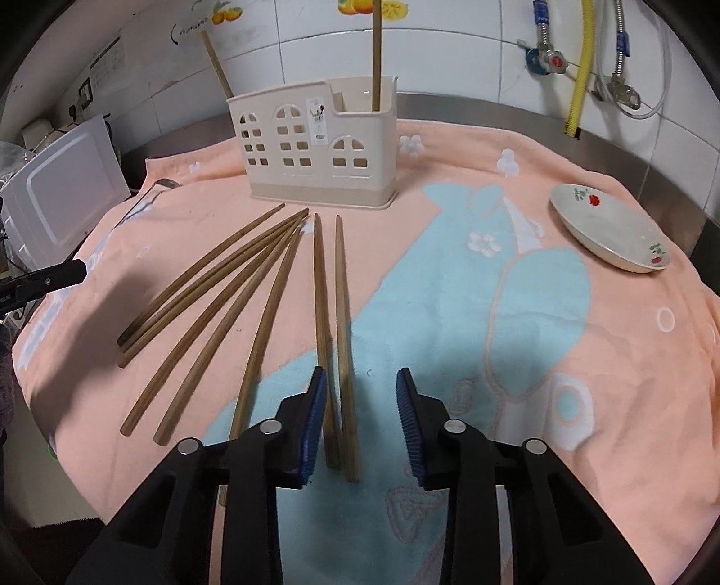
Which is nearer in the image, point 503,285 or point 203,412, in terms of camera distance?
point 203,412

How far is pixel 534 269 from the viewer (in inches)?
8.29

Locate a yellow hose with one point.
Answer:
[583,69]

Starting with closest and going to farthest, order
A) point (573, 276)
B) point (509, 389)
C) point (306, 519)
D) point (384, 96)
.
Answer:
1. point (306, 519)
2. point (509, 389)
3. point (573, 276)
4. point (384, 96)

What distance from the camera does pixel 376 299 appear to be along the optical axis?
0.198m

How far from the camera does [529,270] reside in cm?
21.0

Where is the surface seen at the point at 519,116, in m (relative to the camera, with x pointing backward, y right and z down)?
(-0.274, 0.229, -0.270)

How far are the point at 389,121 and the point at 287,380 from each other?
241 mm

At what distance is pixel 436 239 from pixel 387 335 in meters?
0.118

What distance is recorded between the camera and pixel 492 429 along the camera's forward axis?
127mm

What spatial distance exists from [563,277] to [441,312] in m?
0.133

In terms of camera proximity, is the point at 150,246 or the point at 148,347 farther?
the point at 150,246

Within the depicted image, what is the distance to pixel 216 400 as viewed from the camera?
5.89 inches

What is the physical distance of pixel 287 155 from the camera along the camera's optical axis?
264 millimetres

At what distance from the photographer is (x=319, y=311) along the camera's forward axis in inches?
7.53

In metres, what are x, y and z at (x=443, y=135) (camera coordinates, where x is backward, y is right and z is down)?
(-0.322, 0.118, -0.239)

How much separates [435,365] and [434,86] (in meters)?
0.383

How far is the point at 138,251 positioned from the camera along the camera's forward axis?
0.920 ft
